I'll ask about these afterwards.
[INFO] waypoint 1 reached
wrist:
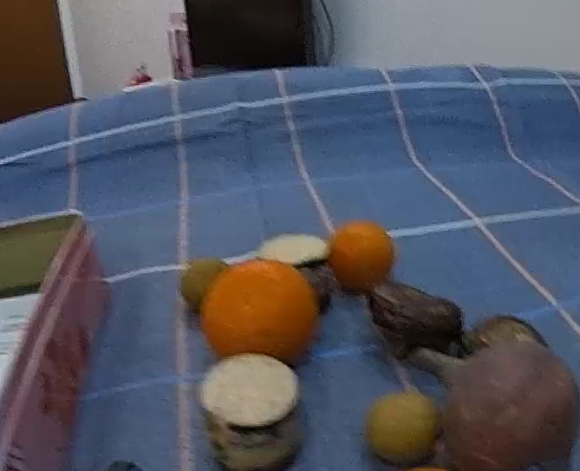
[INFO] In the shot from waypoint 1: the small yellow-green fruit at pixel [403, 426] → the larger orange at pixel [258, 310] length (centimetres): 7.0
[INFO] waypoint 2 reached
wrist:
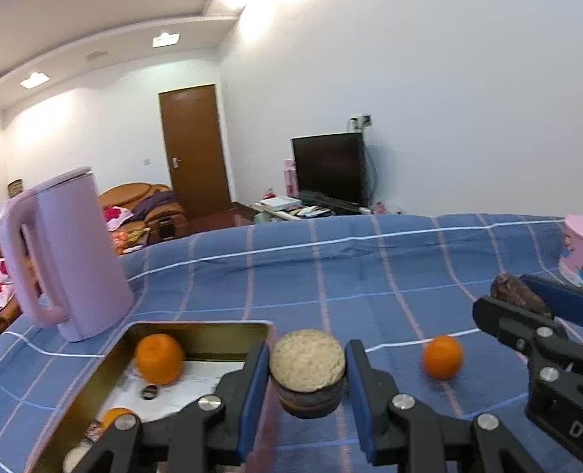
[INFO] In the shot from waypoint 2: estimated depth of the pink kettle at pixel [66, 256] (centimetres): 27.1
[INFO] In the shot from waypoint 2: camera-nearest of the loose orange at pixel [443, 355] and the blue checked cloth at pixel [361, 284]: loose orange
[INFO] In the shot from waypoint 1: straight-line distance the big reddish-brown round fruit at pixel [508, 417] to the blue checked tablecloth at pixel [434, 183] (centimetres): 25.7
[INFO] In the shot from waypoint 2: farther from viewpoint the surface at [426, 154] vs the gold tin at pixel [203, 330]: surface at [426, 154]
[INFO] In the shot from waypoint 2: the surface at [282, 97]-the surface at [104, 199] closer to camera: surface at [282, 97]
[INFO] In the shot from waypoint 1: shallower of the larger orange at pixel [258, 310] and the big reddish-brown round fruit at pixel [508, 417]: big reddish-brown round fruit
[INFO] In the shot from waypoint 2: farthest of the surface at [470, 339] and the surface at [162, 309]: surface at [162, 309]
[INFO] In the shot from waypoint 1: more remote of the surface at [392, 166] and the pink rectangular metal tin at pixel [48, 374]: surface at [392, 166]
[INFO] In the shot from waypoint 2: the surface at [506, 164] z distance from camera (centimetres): 90.4
